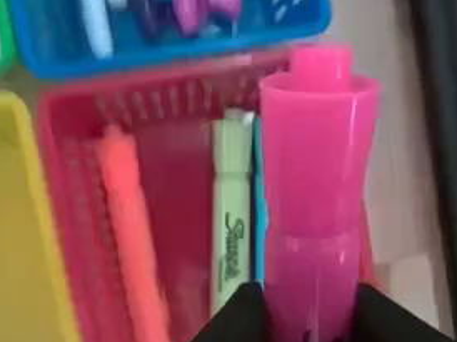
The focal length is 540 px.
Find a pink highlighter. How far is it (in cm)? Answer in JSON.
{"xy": [321, 102], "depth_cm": 7.9}
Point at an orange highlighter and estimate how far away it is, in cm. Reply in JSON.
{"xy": [115, 147], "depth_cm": 23.2}
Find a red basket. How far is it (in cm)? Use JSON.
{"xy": [149, 99], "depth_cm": 21.1}
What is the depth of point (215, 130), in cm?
24.3
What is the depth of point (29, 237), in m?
0.242
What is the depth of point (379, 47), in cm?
26.0
